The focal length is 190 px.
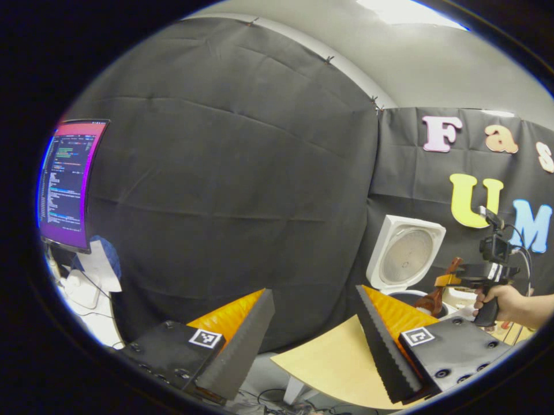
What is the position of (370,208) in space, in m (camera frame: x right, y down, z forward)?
(0.624, 0.010, 1.127)

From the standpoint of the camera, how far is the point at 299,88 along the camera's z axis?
73.8 centimetres

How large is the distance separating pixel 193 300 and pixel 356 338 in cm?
59.0

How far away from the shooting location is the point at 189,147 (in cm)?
51.7

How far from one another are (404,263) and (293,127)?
0.76m

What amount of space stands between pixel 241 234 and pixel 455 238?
109.9 centimetres

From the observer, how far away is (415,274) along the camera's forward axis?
45.8cm

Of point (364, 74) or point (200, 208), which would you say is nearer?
point (200, 208)

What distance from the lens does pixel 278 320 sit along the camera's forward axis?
82.4cm

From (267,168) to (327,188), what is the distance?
387 millimetres

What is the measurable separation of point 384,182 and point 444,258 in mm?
706

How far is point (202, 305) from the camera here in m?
0.60

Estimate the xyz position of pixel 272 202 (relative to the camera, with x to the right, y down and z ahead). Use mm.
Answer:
(-21, -25, 749)

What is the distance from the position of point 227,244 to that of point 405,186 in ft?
3.58

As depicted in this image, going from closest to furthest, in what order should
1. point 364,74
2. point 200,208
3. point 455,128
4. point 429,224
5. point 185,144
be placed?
point 429,224, point 185,144, point 200,208, point 455,128, point 364,74

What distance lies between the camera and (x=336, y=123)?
0.93 m

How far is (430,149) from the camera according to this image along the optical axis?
0.85 meters

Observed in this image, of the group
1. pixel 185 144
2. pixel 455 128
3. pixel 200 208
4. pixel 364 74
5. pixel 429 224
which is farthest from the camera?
pixel 364 74

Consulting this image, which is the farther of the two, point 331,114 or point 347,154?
point 347,154

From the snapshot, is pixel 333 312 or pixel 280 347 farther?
pixel 333 312

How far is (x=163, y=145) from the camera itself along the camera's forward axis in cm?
46.1

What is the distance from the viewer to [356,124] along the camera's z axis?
3.446 ft

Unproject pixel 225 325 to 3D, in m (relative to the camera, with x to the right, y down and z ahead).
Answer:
(-0.036, 0.080, 0.088)
